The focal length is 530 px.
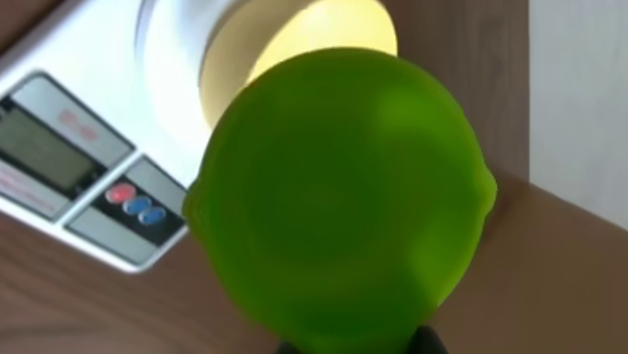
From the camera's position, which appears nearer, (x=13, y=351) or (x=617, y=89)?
(x=13, y=351)

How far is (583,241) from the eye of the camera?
92.3 cm

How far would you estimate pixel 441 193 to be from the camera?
0.08 metres

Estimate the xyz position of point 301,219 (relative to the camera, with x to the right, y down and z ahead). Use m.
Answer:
(-0.002, 0.006, 0.079)

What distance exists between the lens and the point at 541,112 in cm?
79.2

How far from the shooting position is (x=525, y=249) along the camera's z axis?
0.94 meters

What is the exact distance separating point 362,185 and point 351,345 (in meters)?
0.03

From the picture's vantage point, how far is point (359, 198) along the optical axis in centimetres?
7.8

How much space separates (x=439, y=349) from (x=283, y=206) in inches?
1.34

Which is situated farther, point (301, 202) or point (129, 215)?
point (129, 215)

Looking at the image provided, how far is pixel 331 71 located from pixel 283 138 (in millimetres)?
13

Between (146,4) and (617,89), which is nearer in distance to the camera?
(146,4)

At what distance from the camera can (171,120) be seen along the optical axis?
0.28m

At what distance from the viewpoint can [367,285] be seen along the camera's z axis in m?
0.08

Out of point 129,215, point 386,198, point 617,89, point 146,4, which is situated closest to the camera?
point 386,198

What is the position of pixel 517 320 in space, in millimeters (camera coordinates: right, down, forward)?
(352, 248, 876)

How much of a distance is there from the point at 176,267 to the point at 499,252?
0.72 m

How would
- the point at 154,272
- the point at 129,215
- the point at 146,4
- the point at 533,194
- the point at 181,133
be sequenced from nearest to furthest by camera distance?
1. the point at 146,4
2. the point at 181,133
3. the point at 129,215
4. the point at 154,272
5. the point at 533,194

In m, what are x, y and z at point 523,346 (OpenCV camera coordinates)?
(0.353, 0.285, 0.850)

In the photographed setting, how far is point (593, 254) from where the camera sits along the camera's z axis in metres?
0.91

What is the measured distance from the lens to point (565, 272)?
0.90 metres

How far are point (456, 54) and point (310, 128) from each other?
0.51m

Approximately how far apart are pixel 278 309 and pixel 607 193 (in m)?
0.93
